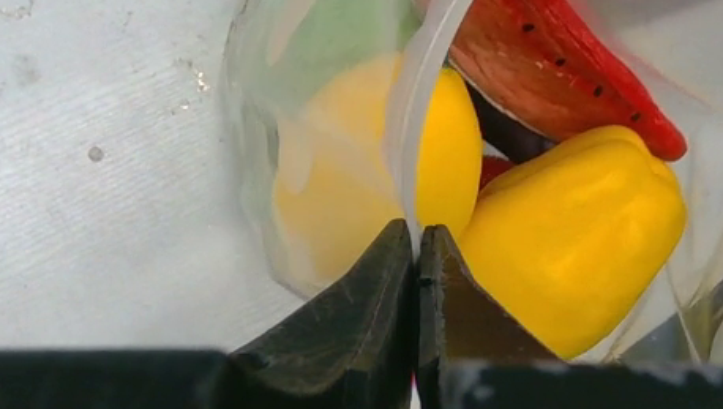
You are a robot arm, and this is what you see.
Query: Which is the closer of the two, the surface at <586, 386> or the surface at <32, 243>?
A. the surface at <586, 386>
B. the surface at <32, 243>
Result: A
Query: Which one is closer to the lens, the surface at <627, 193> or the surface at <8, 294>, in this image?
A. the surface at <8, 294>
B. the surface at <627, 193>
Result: B
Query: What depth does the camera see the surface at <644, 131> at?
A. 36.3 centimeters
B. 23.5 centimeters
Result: B
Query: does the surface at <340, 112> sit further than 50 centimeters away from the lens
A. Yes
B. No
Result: B
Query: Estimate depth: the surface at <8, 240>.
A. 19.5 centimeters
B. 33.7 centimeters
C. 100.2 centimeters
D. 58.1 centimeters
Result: B
